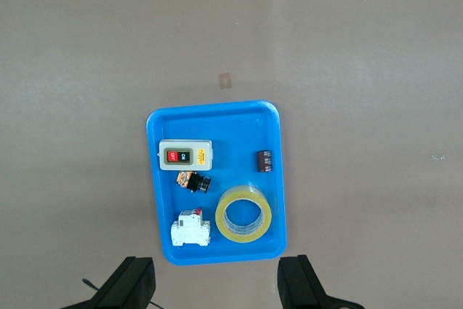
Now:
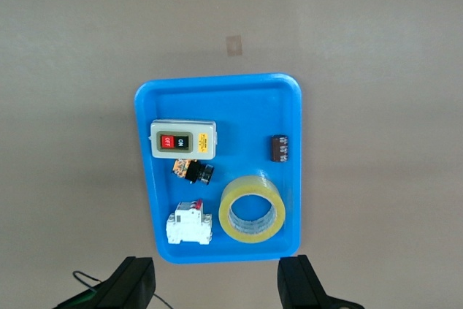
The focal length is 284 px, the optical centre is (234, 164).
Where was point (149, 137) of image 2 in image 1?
[157, 154]
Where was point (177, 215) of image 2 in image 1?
[180, 219]
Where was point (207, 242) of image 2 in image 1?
[206, 244]
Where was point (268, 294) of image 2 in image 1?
[262, 294]
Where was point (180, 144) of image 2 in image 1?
[183, 158]
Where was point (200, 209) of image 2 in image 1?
[200, 214]
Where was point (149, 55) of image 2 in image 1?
[158, 89]
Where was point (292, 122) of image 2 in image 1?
[273, 139]
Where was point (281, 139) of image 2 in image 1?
[265, 153]
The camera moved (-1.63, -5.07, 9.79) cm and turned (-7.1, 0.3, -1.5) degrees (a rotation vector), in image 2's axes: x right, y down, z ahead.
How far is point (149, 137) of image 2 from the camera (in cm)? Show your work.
Match in image 1: (157, 154)
Lens distortion: small
Corrected for the turn = (157, 154) rotated by (7.1, -0.3, 1.5) degrees = (155, 116)
Shift in y = 116 - 137 = -21 px
Pixels from centre = 116 - 164 = -48 px
Depth = (focal length * move down - pixels from centre * move ahead) / shift = (284 * (-5.07) - (-48) * 9.79) / (-21) = (-1439.88 - (-469.92)) / (-21) = -969.96 / (-21) = 46.2 cm
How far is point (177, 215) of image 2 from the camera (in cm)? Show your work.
Match in image 1: (180, 219)
Lens distortion: small
Corrected for the turn = (180, 219) rotated by (7.1, -0.3, 1.5) degrees = (178, 182)
Shift in y = 182 - 215 = -33 px
Pixels from centre = 182 - 164 = 18 px
Depth = (focal length * move down - pixels from centre * move ahead) / shift = (284 * (-5.07) - 18 * 9.79) / (-33) = (-1439.88 - 176.22) / (-33) = -1616.1 / (-33) = 49.0 cm
